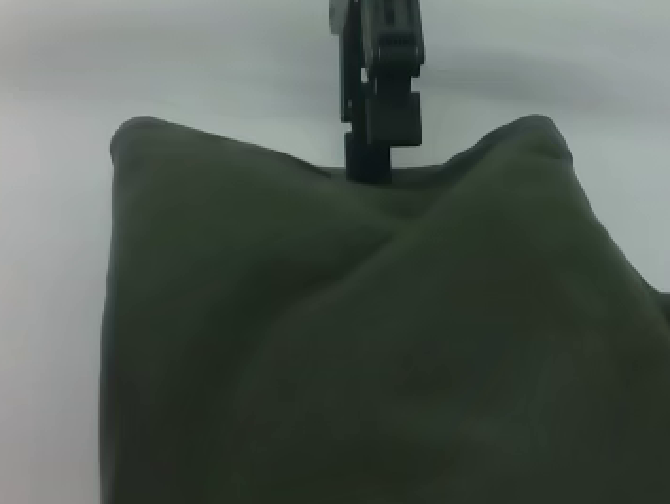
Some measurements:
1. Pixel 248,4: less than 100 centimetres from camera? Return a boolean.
true
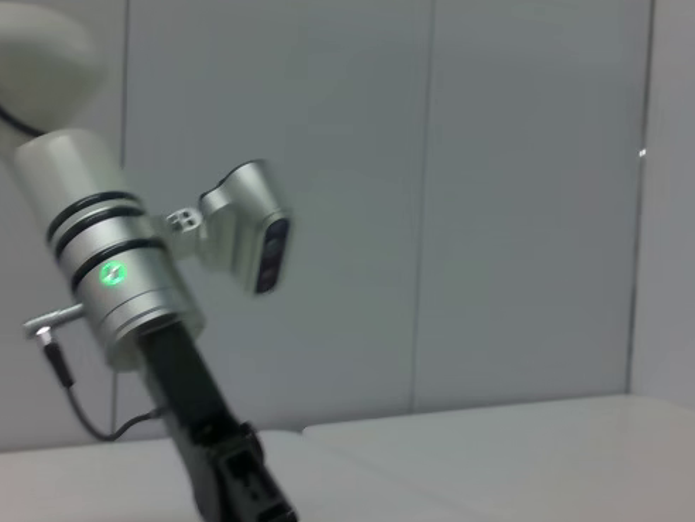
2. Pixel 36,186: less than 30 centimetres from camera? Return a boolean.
false
